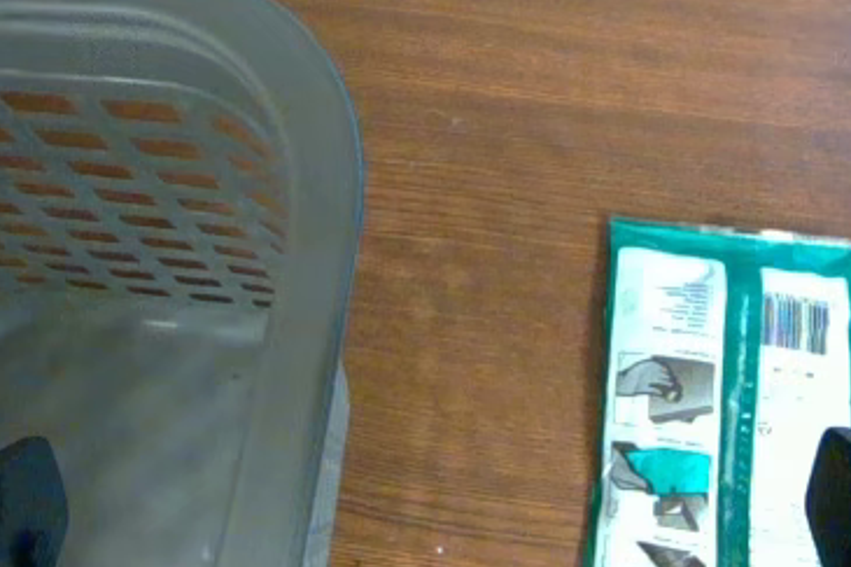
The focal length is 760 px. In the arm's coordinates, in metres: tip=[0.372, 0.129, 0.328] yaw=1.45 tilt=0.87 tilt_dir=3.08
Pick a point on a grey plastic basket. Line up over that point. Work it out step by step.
Grey plastic basket: pixel (26, 150)
Where the gripper would land: (479, 524)
Gap right in the picture ≈ -0.154 m
Gap up in the picture ≈ 0.117 m
Picture right, in the arm's axes = (cos(yaw), sin(yaw)) = (cos(1.45), sin(1.45)) = (0.121, 0.993)
Picture up, in the arm's axes = (-sin(yaw), cos(yaw)) = (-0.993, 0.121)
Move = gap right × picture right + gap up × picture up = -0.154 × (0.121, 0.993) + 0.117 × (-0.993, 0.121) = (-0.135, -0.139) m
New position = tip + move = (0.372, 0.129) + (-0.135, -0.139) = (0.237, -0.010) m
Distance to move = √((-0.135)² + (-0.139)²) = 0.194 m
Lined up already (within 0.02 m)? 0.194 ≥ 0.02, so no
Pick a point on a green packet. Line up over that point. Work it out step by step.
Green packet: pixel (730, 313)
Where the gripper would land: (479, 524)
Gap right in the picture ≈ 0.142 m
Gap up in the picture ≈ 0.109 m
Picture right, in the arm's axes = (cos(yaw), sin(yaw)) = (cos(1.45), sin(1.45)) = (0.121, 0.993)
Picture up, in the arm's axes = (-sin(yaw), cos(yaw)) = (-0.993, 0.121)
Move = gap right × picture right + gap up × picture up = 0.142 × (0.121, 0.993) + 0.109 × (-0.993, 0.121) = (-0.091, 0.154) m
New position = tip + move = (0.372, 0.129) + (-0.091, 0.154) = (0.281, 0.283) m
Distance to move = √((-0.091)² + 0.154²) = 0.179 m
Lined up already (within 0.02 m)? 0.179 ≥ 0.02, so no
